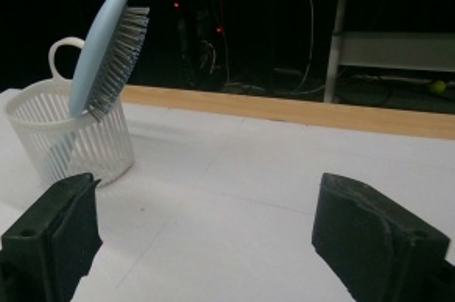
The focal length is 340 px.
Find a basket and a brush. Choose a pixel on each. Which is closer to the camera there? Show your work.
Basket: pixel (77, 145), depth ≈ 34.1 cm
Brush: pixel (117, 28), depth ≈ 25.9 cm
Compare the depths: 25.9 < 34.1
Closer to the camera: brush
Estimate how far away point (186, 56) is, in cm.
190.2
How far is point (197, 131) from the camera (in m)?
0.446
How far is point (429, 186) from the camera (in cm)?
30.6
